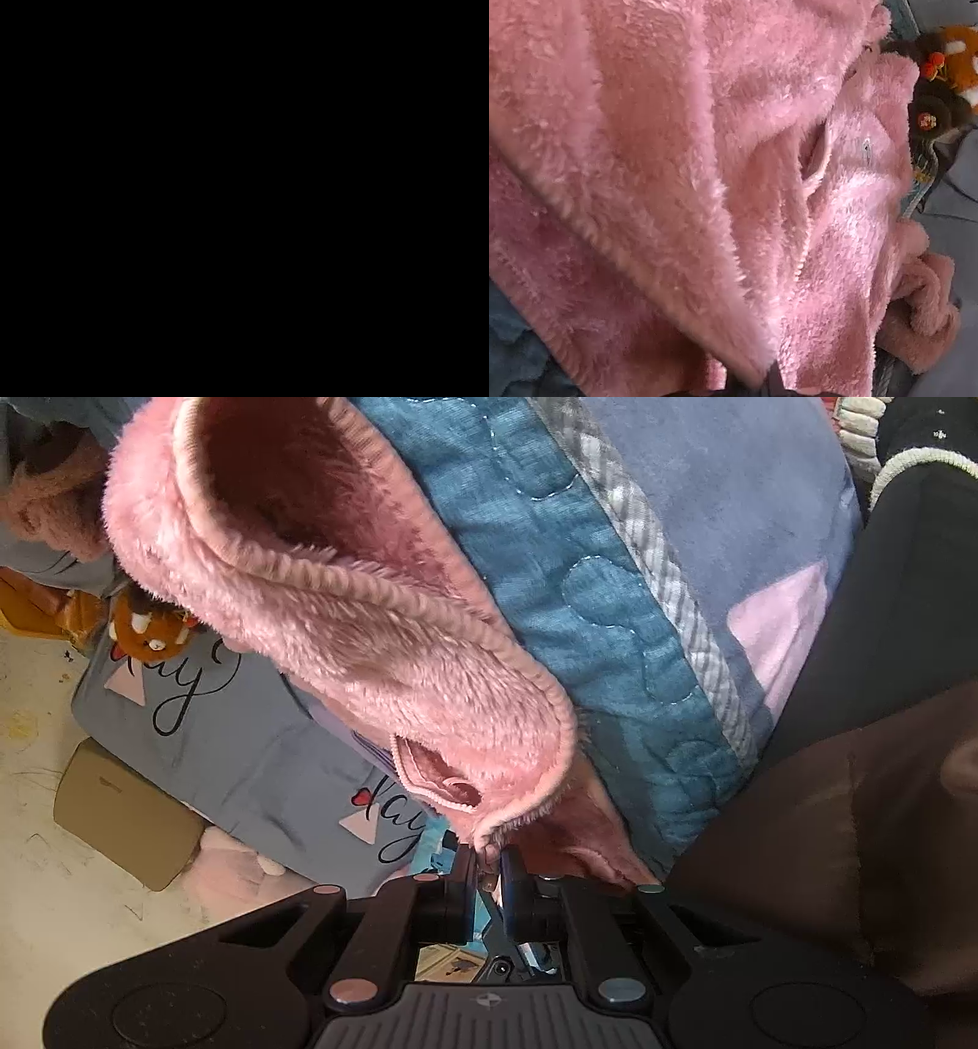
Quick check: how far is the surface at (724,297) from the pink fleece garment at (645,102)? Roughly 6.4 centimetres.
Which is at a greater distance from the camera, the surface at (520,152) or the pink fleece garment at (645,102)? That would be the pink fleece garment at (645,102).
the depth at the surface at (602,385)? 16.0 centimetres.
The surface at (848,174) — depth? The depth is 35.2 centimetres.
In this picture, how far from the camera is the surface at (515,133)? Maybe 10.3 centimetres.
